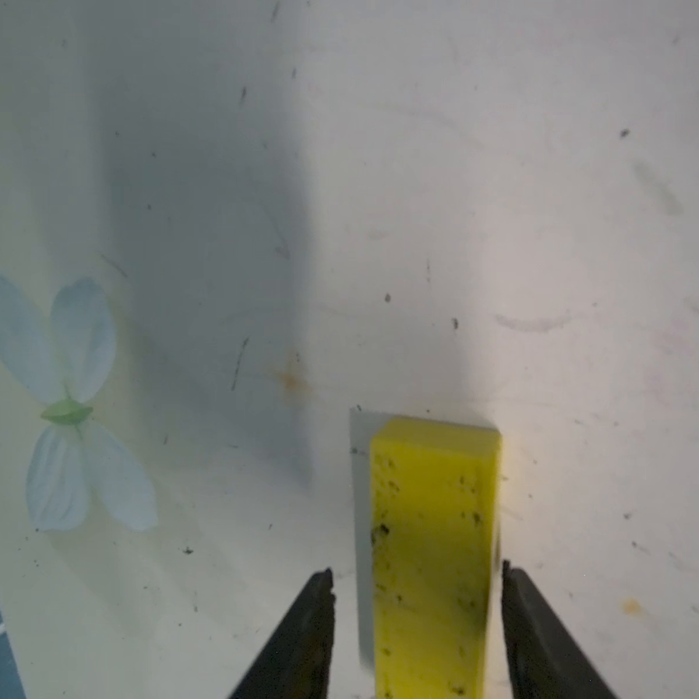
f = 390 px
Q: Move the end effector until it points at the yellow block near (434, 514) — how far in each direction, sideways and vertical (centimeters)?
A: right: 0.5cm / up: 2.2cm
